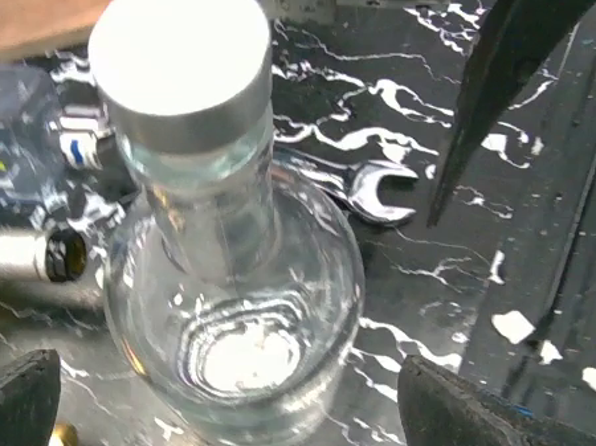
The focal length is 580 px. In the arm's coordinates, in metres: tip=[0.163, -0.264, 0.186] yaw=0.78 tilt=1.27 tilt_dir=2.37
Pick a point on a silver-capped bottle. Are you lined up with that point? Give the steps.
Silver-capped bottle: at (236, 267)
Spot straight below the gripper: (234, 392)
Offset right in the picture ~ 0.003 m
Offset up in the picture ~ 0.026 m
Picture right, in the arm's axes = (cos(yaw), sin(yaw)) = (cos(0.78), sin(0.78)) = (0.711, 0.703)
Picture up, in the arm's axes = (-sin(yaw), cos(yaw)) = (-0.703, 0.711)
Move = offset right * picture right + offset up * picture up = 0.003 * (0.711, 0.703) + 0.026 * (-0.703, 0.711) = (-0.016, 0.021) m
New position = tip + move = (0.163, -0.264) + (-0.016, 0.021) = (0.147, -0.243) m
Distance to move = sqrt((-0.016)**2 + 0.021**2) = 0.026 m
Lined up (within 0.02 m)? 0.026 >= 0.02, so no
